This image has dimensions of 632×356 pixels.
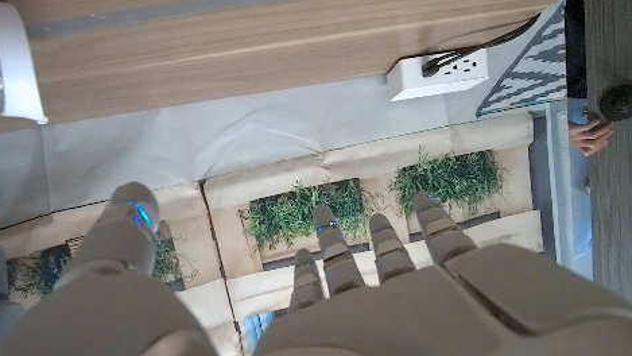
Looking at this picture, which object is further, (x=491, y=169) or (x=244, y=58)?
(x=491, y=169)

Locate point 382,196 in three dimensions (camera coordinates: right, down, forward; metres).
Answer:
(0.119, 0.033, 0.547)

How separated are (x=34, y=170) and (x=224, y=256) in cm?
34.6

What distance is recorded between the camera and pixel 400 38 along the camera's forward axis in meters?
0.40

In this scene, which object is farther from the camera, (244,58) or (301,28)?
(244,58)

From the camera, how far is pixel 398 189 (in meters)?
0.55

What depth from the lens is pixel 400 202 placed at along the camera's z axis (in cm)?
55.3

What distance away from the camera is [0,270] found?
0.48m

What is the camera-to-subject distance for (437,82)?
47.9cm

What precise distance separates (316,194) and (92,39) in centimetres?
36.1

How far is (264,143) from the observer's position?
53.5 cm

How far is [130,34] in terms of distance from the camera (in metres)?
0.28

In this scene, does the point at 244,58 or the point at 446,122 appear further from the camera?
the point at 446,122

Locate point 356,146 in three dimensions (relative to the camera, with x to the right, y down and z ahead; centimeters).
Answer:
(7.1, -4.9, 54.6)

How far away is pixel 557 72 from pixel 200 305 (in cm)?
78.0

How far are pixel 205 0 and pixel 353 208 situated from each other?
0.38m

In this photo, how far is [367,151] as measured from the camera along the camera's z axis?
548 millimetres

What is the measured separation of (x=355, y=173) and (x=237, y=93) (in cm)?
23.5

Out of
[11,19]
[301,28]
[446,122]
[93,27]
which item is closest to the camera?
[11,19]

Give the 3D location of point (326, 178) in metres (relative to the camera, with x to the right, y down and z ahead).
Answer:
(0.018, 0.003, 0.538)

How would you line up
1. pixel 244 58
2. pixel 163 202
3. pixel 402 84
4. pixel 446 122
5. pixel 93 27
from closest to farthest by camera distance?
pixel 93 27
pixel 244 58
pixel 402 84
pixel 163 202
pixel 446 122

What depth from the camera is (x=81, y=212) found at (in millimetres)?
490

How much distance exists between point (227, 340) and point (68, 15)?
20.30 inches
